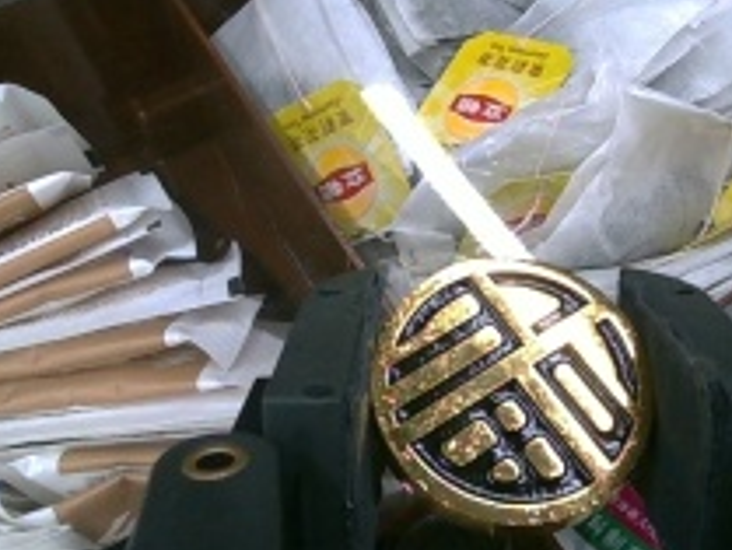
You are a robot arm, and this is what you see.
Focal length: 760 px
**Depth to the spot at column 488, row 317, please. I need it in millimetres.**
Depth: 88 millimetres.

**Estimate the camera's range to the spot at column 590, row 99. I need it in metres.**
Roughly 0.141 metres.

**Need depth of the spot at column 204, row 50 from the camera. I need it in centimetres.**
About 16.3 centimetres from the camera.

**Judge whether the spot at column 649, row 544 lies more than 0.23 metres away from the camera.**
no

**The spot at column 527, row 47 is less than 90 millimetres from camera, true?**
no

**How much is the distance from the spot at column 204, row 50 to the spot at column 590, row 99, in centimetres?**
Approximately 8.0 centimetres.

